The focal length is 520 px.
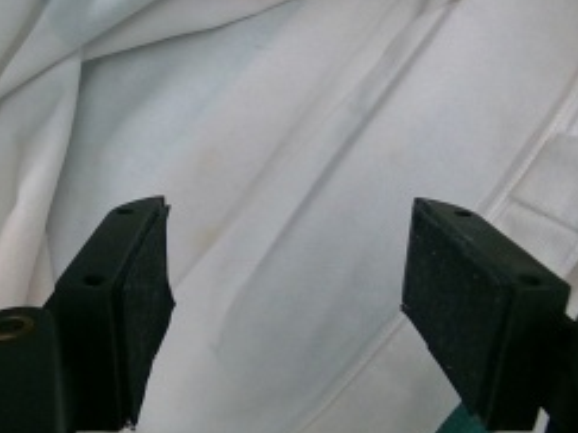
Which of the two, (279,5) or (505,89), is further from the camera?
(279,5)

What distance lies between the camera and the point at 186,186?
20.6 cm

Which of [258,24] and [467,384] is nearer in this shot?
[467,384]

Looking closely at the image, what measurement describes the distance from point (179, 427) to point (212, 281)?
0.052 m

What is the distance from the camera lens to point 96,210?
0.676 feet

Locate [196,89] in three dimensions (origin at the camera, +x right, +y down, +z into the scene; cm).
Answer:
(-4.0, -5.4, 21.8)

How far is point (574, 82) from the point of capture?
0.166 meters

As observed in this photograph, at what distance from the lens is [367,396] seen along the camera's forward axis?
5.90 inches

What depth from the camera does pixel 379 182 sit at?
173 mm

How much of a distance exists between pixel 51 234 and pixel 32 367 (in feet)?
0.512

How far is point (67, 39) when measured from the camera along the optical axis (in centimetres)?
19.3

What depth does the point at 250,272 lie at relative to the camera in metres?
0.191

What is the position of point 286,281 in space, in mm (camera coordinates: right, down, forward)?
(-1, 22, 172)

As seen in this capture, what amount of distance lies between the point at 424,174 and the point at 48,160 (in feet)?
0.440

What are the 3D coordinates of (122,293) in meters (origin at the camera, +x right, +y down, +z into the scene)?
(-0.026, 0.012, 0.078)

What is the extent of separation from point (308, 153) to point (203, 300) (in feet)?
0.230

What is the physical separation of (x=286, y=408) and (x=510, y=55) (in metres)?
0.136

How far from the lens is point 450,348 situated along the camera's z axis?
95 mm

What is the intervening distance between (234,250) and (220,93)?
68mm

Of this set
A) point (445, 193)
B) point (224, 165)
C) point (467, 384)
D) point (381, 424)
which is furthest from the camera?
point (224, 165)

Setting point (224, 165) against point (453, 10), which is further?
point (224, 165)

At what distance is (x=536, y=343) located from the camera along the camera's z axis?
80 millimetres

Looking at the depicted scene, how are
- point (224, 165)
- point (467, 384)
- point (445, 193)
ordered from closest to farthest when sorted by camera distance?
point (467, 384) → point (445, 193) → point (224, 165)
